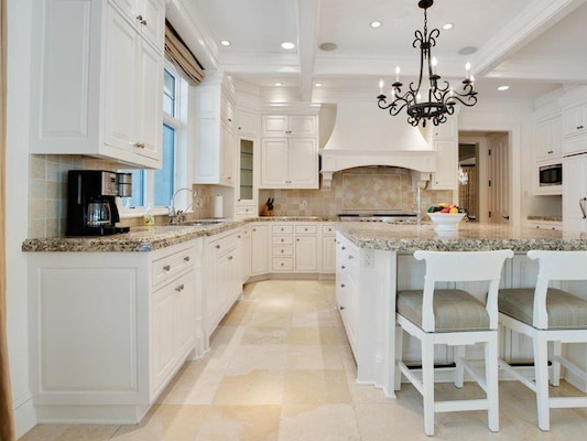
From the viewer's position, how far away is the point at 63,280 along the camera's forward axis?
5.66 ft

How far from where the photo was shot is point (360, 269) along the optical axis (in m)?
2.04

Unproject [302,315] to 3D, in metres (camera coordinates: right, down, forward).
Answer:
(0.10, 0.93, 3.45)

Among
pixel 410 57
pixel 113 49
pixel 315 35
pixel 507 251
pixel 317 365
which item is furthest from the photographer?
pixel 410 57

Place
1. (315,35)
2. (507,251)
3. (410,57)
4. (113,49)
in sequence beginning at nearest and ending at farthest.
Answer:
(507,251), (113,49), (315,35), (410,57)

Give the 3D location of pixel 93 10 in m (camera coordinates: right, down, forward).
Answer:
(-0.96, -1.01, 1.77)

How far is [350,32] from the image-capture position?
11.8 feet

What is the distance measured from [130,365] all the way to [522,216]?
6.05m

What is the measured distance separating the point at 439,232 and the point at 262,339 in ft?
5.29

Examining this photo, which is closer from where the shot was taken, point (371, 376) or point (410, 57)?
point (371, 376)

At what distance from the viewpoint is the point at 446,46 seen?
3.86m

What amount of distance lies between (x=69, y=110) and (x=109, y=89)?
0.70 feet

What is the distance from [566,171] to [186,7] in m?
5.11

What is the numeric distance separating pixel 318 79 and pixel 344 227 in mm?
2406

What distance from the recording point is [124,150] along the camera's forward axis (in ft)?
6.65

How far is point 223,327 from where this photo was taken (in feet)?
10.3

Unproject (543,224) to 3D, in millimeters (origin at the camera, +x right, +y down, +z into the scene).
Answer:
(3840, 60, 5185)

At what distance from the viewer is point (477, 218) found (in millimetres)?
6941

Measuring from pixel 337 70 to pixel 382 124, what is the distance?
1.36 metres

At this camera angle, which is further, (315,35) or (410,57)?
(410,57)

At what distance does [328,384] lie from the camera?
82.1 inches

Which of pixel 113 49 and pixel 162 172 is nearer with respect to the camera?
pixel 113 49

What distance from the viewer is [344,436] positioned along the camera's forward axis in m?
1.60
